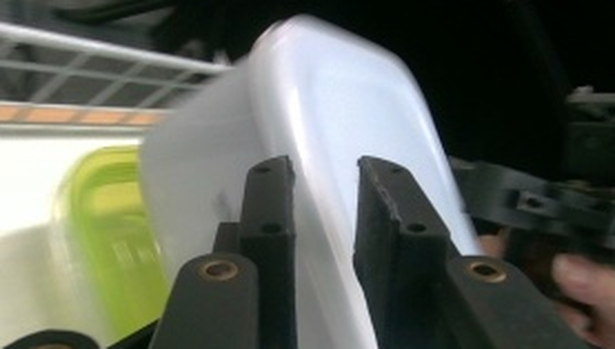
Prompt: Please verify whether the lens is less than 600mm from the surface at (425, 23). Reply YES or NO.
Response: NO

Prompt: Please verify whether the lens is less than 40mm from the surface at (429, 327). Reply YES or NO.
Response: NO

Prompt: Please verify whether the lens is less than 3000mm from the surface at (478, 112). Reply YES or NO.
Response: YES

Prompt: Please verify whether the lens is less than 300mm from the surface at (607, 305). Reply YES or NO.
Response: YES

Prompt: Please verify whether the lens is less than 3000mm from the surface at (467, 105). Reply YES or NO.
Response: YES

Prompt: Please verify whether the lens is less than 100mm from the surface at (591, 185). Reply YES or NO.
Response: NO

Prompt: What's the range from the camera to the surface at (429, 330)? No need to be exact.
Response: 84mm

